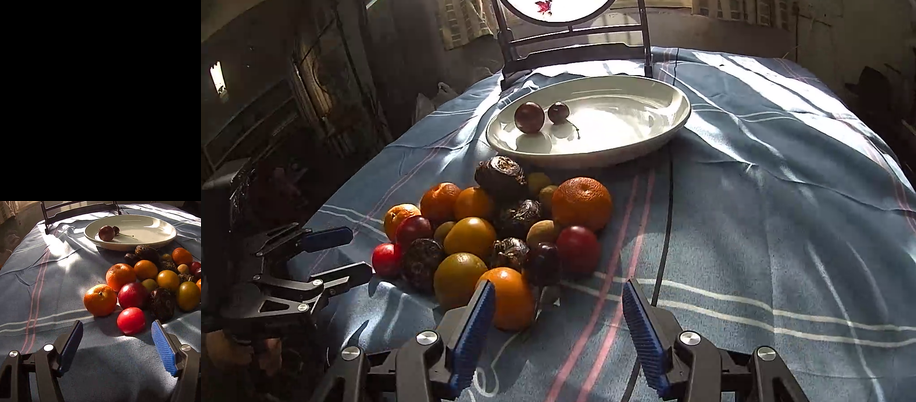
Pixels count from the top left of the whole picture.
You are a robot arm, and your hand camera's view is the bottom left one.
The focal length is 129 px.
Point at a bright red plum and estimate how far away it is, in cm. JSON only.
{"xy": [131, 320], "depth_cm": 13.2}
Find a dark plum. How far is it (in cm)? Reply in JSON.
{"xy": [106, 233], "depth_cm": 30.0}
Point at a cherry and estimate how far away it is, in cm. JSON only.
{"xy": [116, 230], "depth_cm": 33.2}
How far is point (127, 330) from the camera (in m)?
0.13
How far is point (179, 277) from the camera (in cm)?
19.0
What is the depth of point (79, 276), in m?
0.23
